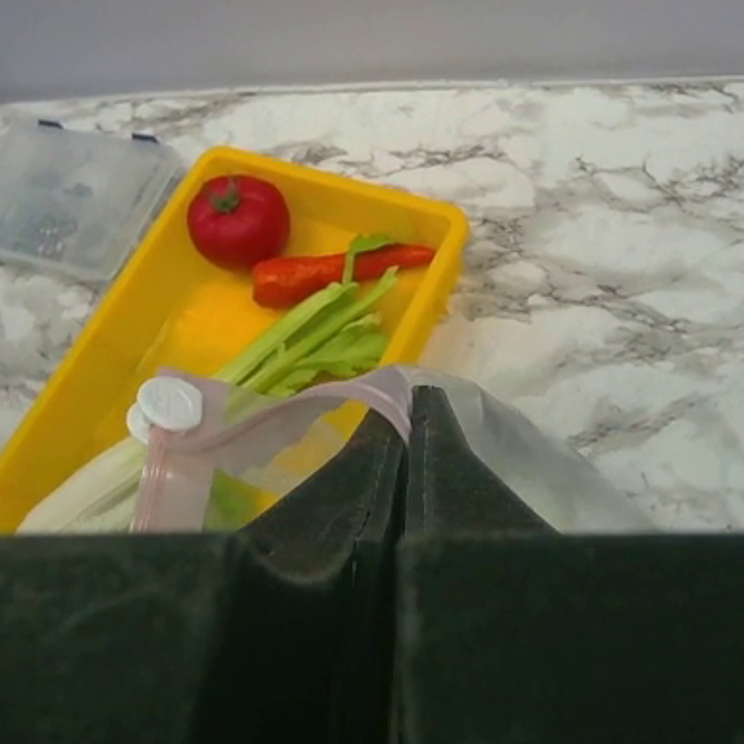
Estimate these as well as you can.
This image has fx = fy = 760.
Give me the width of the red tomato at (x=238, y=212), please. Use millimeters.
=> About 78 millimeters
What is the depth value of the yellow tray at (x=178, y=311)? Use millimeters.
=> About 625 millimeters
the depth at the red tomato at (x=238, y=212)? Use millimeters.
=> About 584 millimeters
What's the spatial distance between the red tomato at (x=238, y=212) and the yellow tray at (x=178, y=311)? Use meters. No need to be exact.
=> About 0.11 meters
